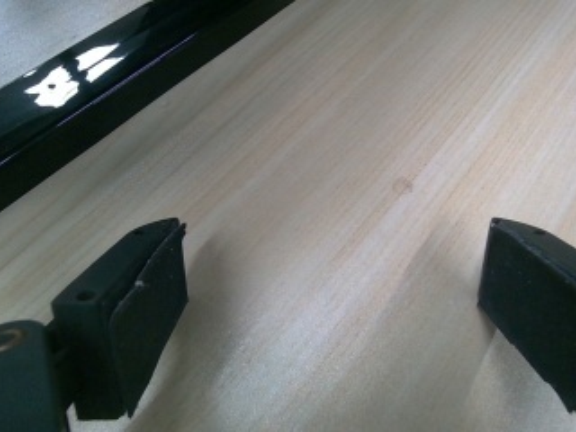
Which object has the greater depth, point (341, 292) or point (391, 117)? point (391, 117)
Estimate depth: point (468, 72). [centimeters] 14.3
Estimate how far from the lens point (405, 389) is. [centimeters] 9.2
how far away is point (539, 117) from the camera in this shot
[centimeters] 13.3
